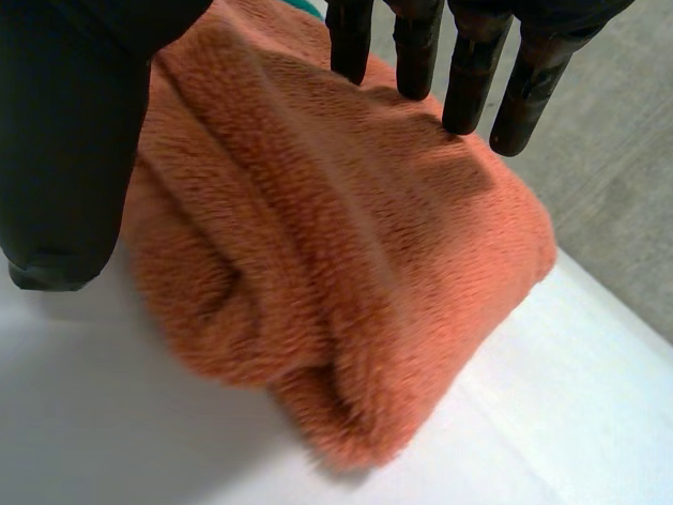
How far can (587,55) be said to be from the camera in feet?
2.00

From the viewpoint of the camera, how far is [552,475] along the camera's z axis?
6.37 inches

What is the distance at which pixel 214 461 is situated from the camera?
0.323 feet

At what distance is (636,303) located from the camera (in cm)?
58.4

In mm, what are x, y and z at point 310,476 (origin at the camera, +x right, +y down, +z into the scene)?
(-7, 57, 107)

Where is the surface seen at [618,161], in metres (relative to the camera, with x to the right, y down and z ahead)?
(0.396, -0.128, 0.591)

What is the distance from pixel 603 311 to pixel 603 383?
0.21m

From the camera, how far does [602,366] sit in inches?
11.66

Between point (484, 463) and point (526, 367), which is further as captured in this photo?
point (526, 367)

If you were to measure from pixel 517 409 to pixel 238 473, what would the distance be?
5.26 inches

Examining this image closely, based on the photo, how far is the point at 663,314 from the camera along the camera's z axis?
566mm

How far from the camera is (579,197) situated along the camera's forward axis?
2.042ft

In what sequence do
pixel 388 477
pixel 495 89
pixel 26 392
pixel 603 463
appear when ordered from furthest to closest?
pixel 495 89, pixel 603 463, pixel 388 477, pixel 26 392

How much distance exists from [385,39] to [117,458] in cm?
87.1

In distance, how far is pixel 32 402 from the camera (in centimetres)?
9.0

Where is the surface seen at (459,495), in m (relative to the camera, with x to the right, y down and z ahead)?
(0.037, 0.073, 0.126)

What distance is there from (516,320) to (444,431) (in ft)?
0.47

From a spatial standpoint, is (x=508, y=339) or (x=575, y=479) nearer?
(x=575, y=479)

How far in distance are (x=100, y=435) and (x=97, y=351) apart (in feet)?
0.07

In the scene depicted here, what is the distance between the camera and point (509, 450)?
157 millimetres

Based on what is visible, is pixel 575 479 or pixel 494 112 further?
pixel 494 112

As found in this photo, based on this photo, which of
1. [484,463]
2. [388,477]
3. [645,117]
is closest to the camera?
[388,477]

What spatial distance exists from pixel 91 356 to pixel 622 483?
0.22 meters
